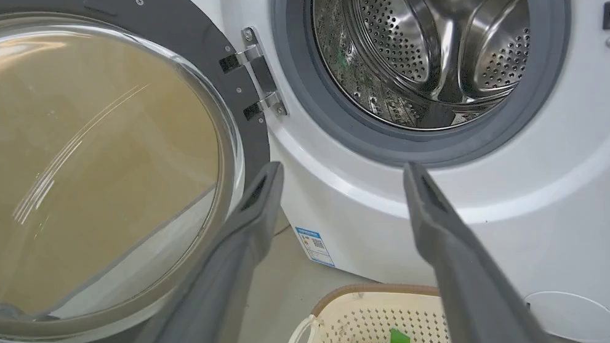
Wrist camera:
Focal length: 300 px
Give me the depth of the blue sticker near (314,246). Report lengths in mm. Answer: 673
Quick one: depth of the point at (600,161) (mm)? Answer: 249
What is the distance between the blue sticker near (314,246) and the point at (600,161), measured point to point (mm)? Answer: 524
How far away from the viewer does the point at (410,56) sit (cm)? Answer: 67.5
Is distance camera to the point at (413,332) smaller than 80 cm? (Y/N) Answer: Y
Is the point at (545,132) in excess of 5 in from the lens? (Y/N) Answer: Y
